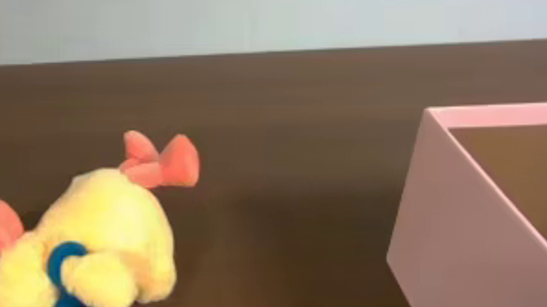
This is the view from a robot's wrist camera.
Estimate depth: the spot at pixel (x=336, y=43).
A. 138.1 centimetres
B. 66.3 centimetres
B. 66.3 centimetres
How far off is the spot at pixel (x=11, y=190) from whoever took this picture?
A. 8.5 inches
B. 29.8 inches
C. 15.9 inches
C. 15.9 inches
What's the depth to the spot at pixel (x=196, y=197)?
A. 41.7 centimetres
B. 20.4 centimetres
A. 41.7 centimetres
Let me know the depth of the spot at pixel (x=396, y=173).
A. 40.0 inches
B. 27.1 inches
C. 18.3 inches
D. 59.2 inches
C. 18.3 inches
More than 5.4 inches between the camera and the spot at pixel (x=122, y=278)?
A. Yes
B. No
A. Yes
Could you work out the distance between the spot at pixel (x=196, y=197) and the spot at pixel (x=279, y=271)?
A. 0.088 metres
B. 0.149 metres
A. 0.088 metres
